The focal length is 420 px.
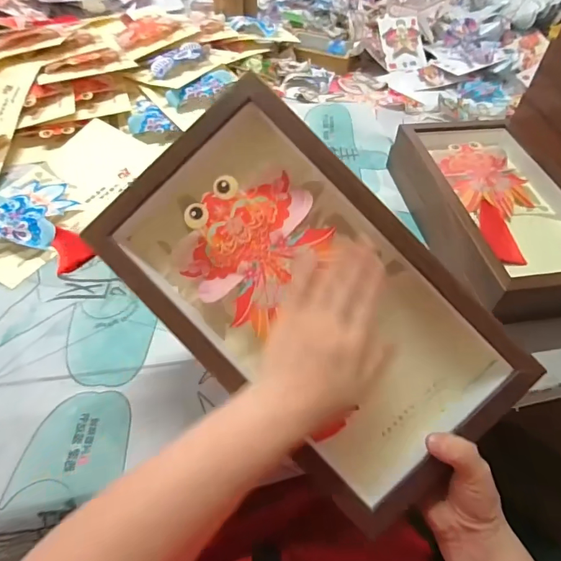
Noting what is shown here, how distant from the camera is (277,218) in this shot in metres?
0.362

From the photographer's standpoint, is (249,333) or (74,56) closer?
(249,333)

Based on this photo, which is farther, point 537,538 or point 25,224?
point 537,538

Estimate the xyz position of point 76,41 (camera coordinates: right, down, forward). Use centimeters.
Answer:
(-41.7, -48.9, 85.3)

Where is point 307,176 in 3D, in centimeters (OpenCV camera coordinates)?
(2.5, -9.5, 37.8)

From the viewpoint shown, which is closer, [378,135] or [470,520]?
[470,520]

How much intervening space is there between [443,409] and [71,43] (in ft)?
3.134

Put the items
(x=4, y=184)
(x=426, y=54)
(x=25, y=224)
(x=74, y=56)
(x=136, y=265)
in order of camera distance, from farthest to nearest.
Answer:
(x=426, y=54), (x=74, y=56), (x=4, y=184), (x=25, y=224), (x=136, y=265)

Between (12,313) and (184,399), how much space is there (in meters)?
0.256

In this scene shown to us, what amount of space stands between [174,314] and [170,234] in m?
0.084

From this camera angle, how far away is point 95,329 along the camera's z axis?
1.717ft

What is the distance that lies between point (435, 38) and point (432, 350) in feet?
3.486

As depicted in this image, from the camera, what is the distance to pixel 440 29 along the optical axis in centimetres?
109.1

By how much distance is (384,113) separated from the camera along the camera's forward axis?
33.95 inches

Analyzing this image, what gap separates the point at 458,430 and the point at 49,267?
54.4cm

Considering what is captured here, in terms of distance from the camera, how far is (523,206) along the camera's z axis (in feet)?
1.950

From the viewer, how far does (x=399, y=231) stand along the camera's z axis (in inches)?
13.32

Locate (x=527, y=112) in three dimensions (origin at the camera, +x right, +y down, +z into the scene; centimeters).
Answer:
(40.0, -27.2, 64.8)

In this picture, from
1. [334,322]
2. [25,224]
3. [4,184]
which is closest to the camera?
[334,322]

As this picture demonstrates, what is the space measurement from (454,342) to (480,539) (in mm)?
156

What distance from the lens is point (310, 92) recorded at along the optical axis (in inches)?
35.61

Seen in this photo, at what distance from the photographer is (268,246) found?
0.358 metres

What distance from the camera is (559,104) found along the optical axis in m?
0.586
